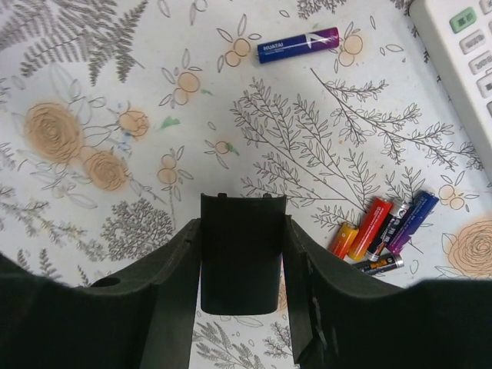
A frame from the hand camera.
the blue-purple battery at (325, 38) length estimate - 1.7 in
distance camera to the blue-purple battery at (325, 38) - 6.1 in
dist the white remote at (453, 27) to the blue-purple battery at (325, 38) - 2.3 in
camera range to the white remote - 5.5 in
